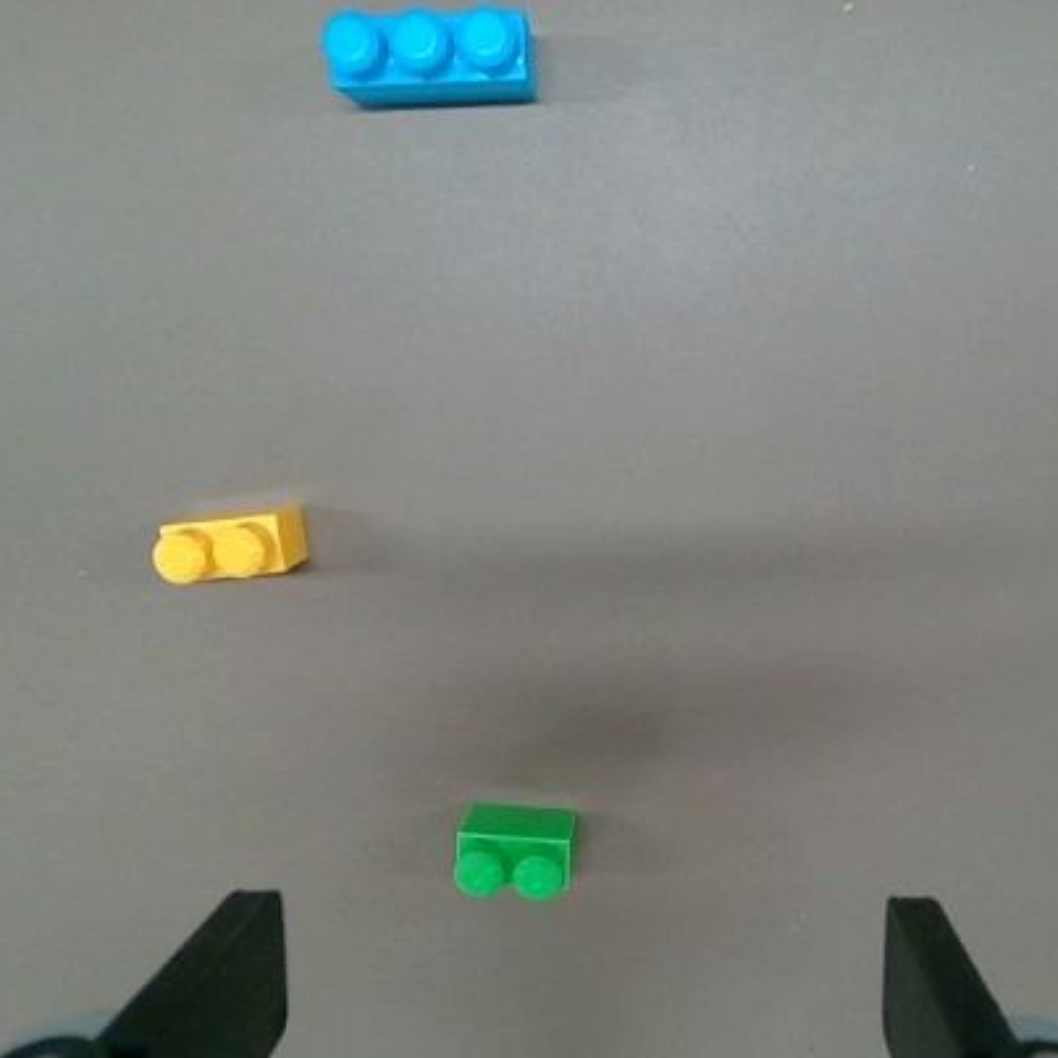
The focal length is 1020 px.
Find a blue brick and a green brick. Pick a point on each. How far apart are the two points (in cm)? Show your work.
Blue brick: at (421, 56), depth ≈ 47.5 cm
Green brick: at (507, 844), depth ≈ 56.1 cm
Gap in the image plane ≈ 39.6 cm
Depth gap = 56.1 − 47.5 = 8.6 cm
Distance = √(gap in the image plane² + depth gap²) = √(39.6² + 8.6²) = 40.5 cm
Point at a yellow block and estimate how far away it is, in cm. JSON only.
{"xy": [240, 547], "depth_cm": 51.7}
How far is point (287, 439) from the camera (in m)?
0.558
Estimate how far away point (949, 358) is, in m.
0.547
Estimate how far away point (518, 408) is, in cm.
55.4
